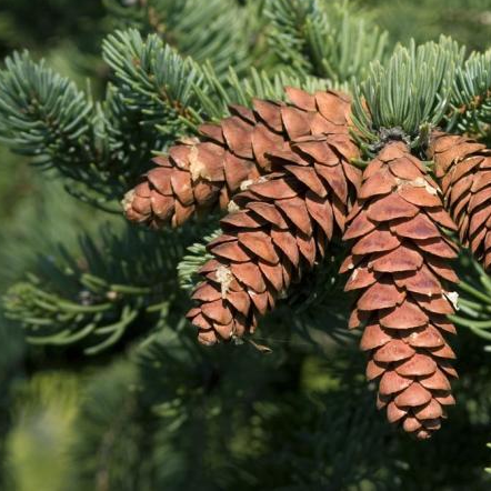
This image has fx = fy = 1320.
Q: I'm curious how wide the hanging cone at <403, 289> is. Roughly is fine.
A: About 2 cm
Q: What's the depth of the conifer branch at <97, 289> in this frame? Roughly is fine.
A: About 29 cm
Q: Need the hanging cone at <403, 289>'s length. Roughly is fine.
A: About 5 cm
